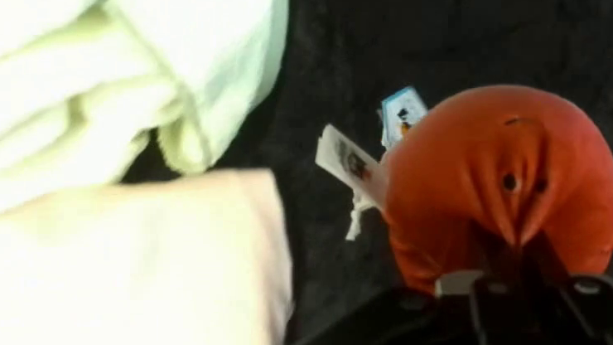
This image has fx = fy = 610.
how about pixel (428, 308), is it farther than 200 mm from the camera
No.

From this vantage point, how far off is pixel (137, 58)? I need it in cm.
23.7

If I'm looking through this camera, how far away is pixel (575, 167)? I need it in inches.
5.7

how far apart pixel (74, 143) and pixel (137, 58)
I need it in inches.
2.1

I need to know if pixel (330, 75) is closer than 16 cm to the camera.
No.

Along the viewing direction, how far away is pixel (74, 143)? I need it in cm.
26.6

